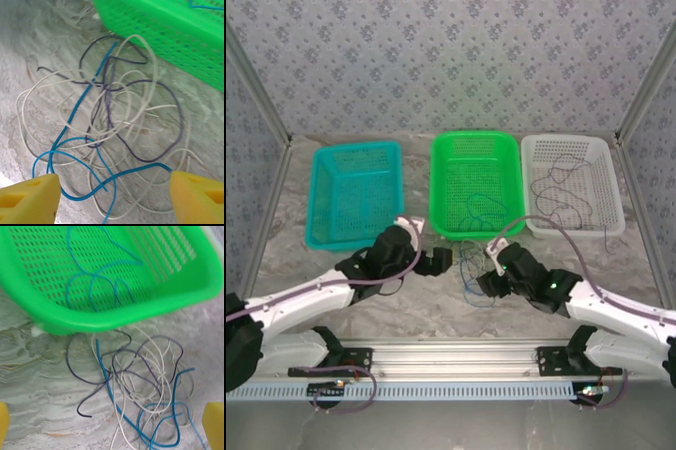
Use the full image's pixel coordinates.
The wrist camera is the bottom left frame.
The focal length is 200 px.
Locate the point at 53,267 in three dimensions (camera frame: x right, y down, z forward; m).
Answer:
(-0.077, -0.093, 0.253)

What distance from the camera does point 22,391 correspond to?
18.5 centimetres

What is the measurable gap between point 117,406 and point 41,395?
0.280 feet

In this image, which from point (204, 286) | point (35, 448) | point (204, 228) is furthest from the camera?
point (204, 228)

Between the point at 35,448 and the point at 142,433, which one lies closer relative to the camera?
the point at 35,448

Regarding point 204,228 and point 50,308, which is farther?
point 204,228

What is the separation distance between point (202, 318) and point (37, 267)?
0.946 ft

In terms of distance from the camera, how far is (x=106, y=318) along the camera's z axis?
0.144 meters

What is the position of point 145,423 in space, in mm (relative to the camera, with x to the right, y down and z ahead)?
(39, 100, 227)

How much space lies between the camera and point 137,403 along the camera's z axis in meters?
0.236

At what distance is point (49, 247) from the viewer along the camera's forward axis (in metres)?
0.263

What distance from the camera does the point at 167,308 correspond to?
178 millimetres

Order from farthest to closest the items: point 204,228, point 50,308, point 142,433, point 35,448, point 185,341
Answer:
point 185,341, point 204,228, point 142,433, point 35,448, point 50,308

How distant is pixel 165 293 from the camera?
303 mm

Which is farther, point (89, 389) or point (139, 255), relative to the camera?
point (139, 255)

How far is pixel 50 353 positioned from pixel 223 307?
36.1cm

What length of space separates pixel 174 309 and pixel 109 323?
0.247 ft

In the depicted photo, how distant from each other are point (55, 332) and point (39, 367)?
41 millimetres

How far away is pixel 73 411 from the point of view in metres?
0.200

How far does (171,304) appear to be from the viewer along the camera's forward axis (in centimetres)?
18.2

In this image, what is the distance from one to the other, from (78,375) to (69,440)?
6.6 centimetres

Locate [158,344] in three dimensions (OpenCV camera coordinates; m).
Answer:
(0.067, 0.009, 0.288)

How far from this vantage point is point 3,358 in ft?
0.621
